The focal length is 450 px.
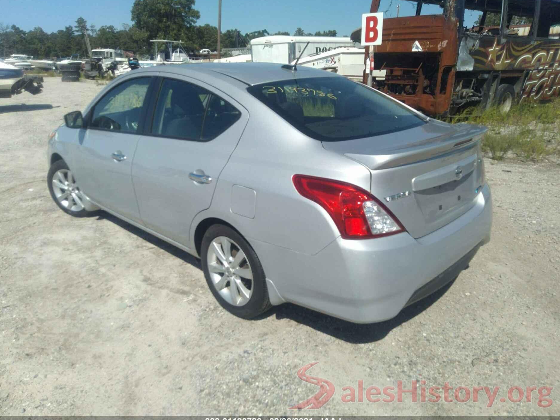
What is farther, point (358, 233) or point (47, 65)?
point (47, 65)

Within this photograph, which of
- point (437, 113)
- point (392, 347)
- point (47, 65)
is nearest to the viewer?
point (392, 347)

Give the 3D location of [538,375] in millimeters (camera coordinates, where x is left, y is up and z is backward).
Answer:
(-1513, -966, -2611)

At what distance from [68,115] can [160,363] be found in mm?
3135

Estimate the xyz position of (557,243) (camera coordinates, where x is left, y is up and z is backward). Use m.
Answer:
(-2.60, -0.32, -4.18)

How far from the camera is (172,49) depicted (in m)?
39.1

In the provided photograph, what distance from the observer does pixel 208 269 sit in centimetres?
331

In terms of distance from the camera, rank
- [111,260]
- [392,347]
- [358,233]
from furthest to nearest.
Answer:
[111,260] → [392,347] → [358,233]

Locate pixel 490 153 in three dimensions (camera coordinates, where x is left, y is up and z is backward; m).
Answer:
(-3.53, 0.95, -7.50)

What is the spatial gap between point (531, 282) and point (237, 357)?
245 centimetres

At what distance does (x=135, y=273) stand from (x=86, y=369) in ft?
4.03

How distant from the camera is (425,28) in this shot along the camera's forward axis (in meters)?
9.20

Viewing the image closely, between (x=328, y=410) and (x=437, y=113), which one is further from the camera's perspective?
(x=437, y=113)

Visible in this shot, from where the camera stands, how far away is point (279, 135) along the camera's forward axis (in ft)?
9.09

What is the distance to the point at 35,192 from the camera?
616 centimetres

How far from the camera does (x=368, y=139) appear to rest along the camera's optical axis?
9.19 ft

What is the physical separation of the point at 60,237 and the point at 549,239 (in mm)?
4897

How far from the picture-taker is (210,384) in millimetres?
2613

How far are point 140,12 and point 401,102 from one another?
203ft

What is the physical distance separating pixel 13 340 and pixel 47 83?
96.7 feet

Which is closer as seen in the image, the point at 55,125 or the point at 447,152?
the point at 447,152

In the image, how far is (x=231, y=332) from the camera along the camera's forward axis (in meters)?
3.06

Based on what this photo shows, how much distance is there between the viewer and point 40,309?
11.2 feet
